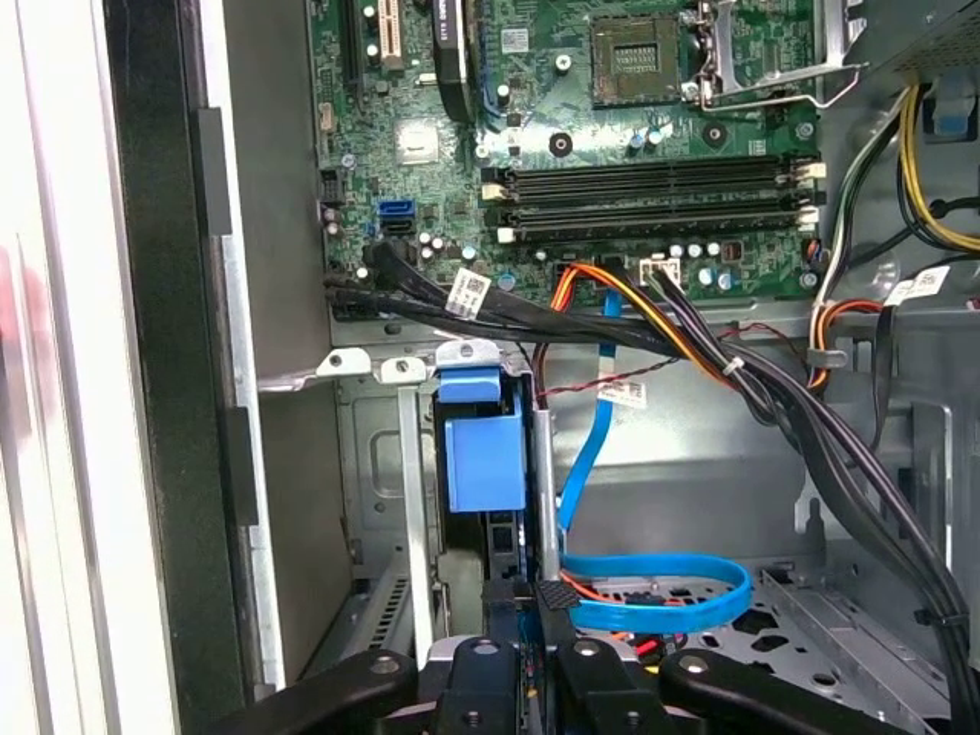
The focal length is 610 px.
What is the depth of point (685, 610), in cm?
15.7
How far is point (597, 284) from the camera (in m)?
0.282
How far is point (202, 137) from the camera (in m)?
0.153
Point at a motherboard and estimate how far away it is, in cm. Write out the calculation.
Pixel: (506, 138)
Edge pixels: (317, 151), (818, 151)
Size in the image = 818 - 317 = 501 px
Real size ≈ 24.6 cm
Depth = focal length · real size / size in the image = 610 · 24.6 / 501 = 30.0 cm
